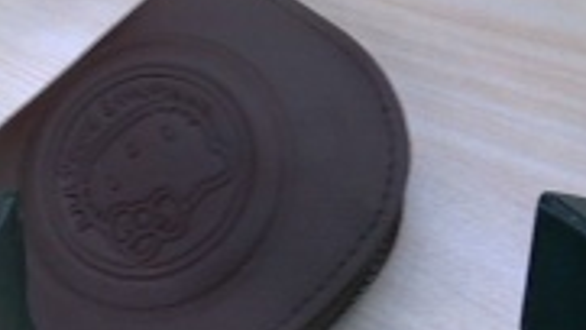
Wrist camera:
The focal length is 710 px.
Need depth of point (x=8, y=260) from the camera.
8.5 centimetres or so.
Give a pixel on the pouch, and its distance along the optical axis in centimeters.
(x=208, y=237), 14.6 centimetres
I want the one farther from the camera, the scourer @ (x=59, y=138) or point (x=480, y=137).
I don't see a scourer.
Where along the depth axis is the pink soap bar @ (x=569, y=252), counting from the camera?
I can't tell, because I don't see any pink soap bar.
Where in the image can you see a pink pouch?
This image doesn't seem to have a pink pouch in it.
